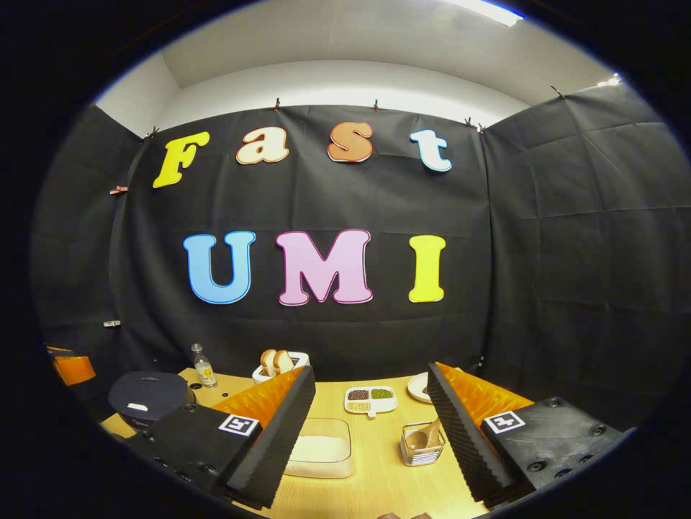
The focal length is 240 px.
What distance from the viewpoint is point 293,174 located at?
87.4 centimetres

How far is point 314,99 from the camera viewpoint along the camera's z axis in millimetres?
974

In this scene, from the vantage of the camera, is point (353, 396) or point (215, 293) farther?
point (215, 293)

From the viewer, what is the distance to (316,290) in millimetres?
848

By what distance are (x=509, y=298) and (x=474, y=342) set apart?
288mm

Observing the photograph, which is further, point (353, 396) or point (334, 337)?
point (334, 337)

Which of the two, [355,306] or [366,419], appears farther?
[355,306]

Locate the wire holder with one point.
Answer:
(421, 442)

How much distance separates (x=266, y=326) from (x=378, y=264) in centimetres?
51.5

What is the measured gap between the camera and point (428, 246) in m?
0.912

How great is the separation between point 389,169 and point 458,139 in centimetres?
54.8

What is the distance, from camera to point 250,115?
2.816 feet

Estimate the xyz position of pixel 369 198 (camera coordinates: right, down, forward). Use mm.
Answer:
(94, -281, 905)

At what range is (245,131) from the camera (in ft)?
2.782

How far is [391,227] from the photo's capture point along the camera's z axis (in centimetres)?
90.3

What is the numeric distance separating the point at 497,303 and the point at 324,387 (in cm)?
86.5

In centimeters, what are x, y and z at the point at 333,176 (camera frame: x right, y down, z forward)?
(-5.5, -38.4, 89.5)

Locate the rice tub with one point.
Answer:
(320, 446)

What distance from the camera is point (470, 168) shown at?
3.274 feet
